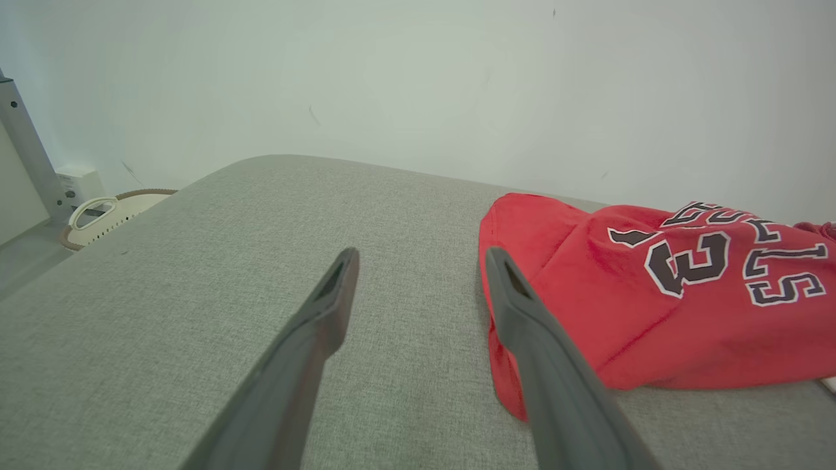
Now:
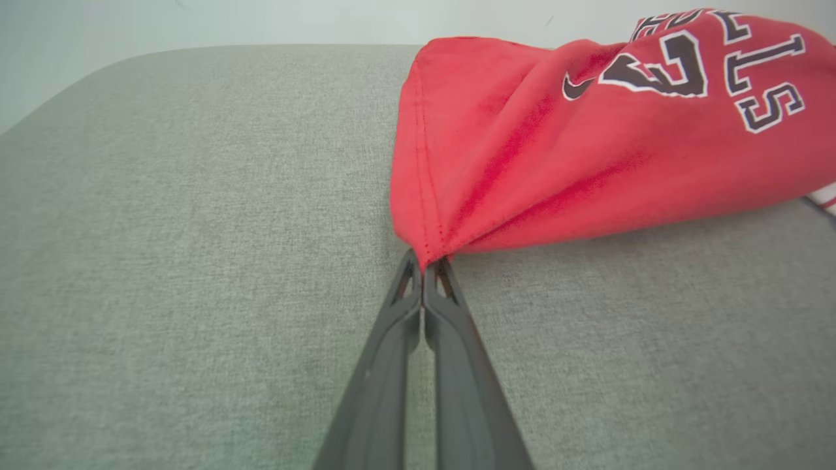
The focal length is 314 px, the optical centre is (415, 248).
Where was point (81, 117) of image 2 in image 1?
[240, 202]
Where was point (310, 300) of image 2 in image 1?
[387, 392]
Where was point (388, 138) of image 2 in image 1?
[460, 271]
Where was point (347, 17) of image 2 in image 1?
[436, 149]
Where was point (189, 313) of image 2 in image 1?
hidden
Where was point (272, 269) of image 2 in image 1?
[364, 360]
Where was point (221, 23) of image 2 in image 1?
[340, 137]
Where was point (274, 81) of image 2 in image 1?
[380, 205]
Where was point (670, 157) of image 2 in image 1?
[685, 337]
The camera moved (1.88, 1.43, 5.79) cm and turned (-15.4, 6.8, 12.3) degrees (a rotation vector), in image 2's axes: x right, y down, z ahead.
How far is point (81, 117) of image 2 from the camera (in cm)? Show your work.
Same point in image 1: (240, 202)
Lens distortion: too large to triangulate
Depth by eye ≈ 21.8 cm
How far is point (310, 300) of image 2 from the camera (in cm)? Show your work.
Same point in image 1: (387, 392)
Lens distortion: small
Without the rotation = (387, 392) rotated by (15.4, -6.8, -12.3) degrees = (374, 307)
Parallax in x = 374 - 310 = 64 px
Pixels from centre = 374 - 415 = -41 px
Depth = (focal length * move right - pixels from centre * move ahead) / parallax = (314 * 1.88 - (-41) * 5.79) / 64 = (590.32 - (-237.39)) / 64 = 827.71 / 64 = 12.9 cm
